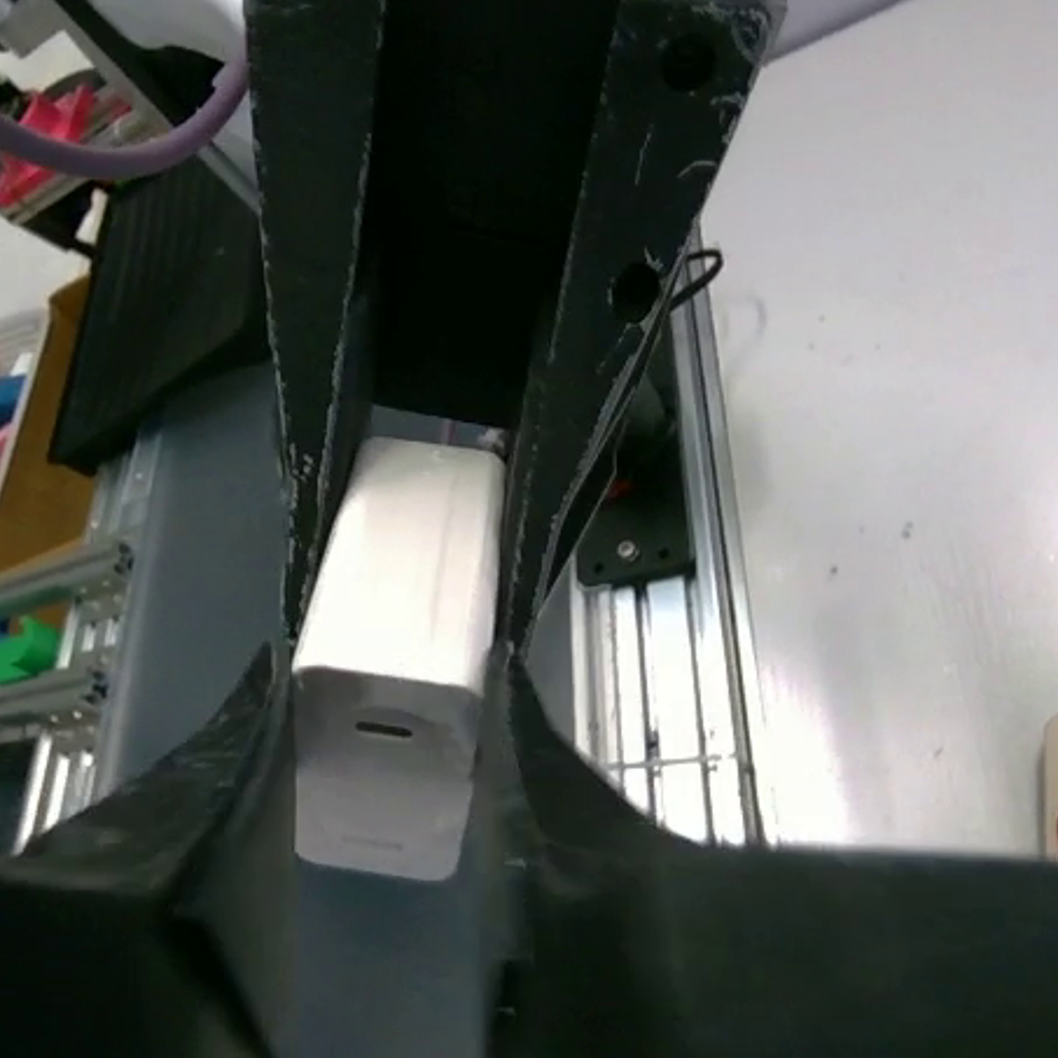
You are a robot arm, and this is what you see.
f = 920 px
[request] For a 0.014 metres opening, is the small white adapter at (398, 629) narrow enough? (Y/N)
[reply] N
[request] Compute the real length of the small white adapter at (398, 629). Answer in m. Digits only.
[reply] 0.075
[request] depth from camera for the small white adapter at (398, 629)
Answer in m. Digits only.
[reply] 0.132
